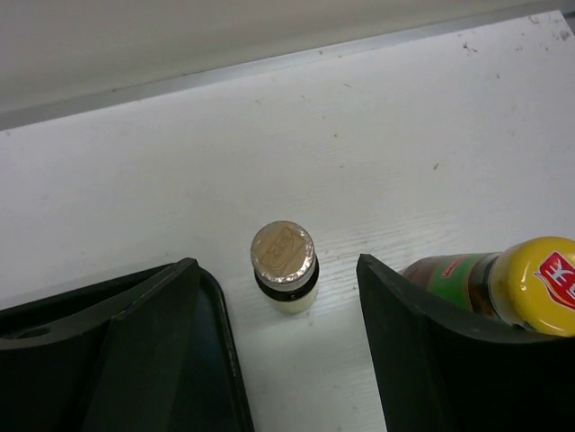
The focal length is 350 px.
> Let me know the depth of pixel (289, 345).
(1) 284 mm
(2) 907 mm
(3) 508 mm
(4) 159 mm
1
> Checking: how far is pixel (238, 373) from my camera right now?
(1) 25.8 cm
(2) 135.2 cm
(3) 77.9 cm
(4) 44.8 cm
1
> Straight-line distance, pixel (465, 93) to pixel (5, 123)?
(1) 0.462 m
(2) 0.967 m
1
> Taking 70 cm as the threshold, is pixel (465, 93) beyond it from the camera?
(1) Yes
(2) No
2
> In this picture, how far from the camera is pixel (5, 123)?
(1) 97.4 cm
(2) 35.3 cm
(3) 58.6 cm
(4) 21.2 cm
2
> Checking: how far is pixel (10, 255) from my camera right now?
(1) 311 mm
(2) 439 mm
1
